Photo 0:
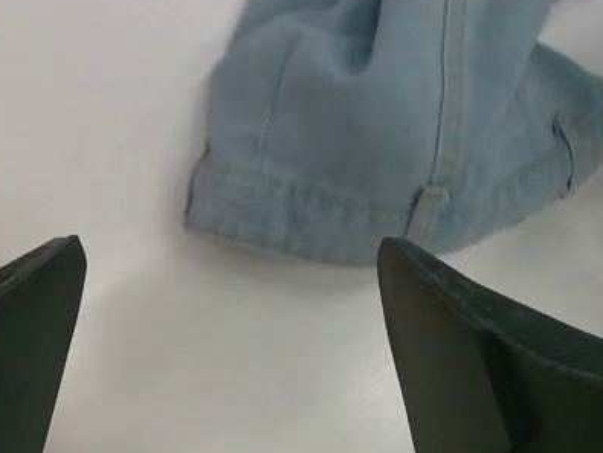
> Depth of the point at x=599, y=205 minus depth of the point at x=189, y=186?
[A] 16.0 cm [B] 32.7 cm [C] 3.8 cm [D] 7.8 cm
D
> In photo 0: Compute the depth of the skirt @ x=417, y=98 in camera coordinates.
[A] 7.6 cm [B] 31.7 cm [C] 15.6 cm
B
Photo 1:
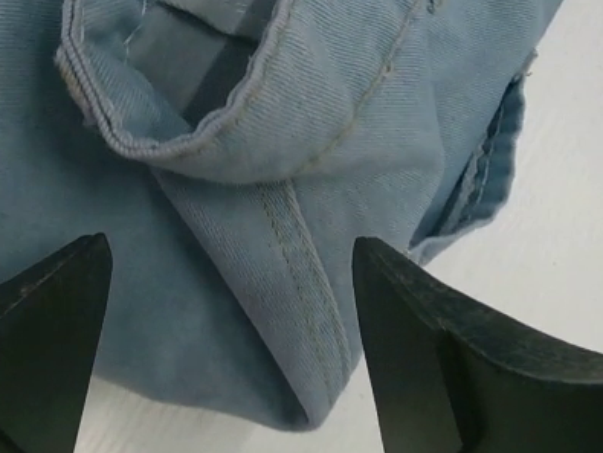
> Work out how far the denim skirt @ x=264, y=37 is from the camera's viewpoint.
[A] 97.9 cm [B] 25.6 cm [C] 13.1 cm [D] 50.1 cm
C
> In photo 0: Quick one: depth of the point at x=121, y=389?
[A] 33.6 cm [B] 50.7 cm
A
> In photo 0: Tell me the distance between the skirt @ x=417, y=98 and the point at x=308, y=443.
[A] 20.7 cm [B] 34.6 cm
A
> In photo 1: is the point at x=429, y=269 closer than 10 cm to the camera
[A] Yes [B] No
B
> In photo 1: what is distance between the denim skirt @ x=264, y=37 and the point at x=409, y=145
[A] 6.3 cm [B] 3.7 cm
A
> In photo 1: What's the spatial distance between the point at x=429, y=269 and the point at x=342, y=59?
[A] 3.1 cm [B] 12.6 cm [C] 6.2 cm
B
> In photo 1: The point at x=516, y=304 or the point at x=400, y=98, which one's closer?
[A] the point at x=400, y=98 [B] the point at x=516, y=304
A
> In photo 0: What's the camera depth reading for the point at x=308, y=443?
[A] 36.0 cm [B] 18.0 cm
A
